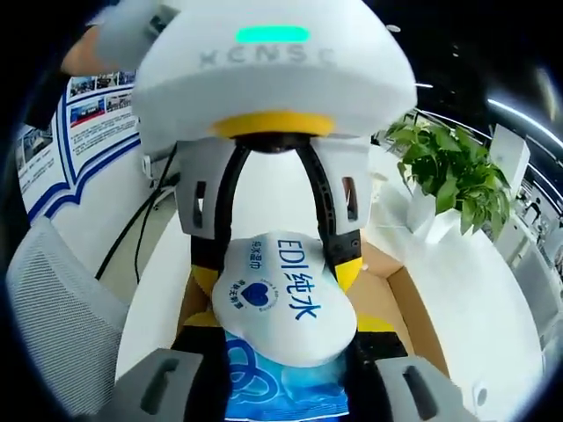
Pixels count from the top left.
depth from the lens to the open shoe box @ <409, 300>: Roughly 22.7 cm from the viewpoint.
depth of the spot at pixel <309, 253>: Roughly 12.1 cm from the viewpoint.
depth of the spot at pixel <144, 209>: Roughly 153.0 cm from the viewpoint.
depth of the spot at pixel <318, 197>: Roughly 10.0 cm from the viewpoint.
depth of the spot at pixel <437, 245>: Roughly 39.7 cm from the viewpoint.
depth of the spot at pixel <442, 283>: Roughly 29.5 cm from the viewpoint.
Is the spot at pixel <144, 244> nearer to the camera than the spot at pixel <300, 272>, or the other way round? The spot at pixel <300, 272> is nearer.
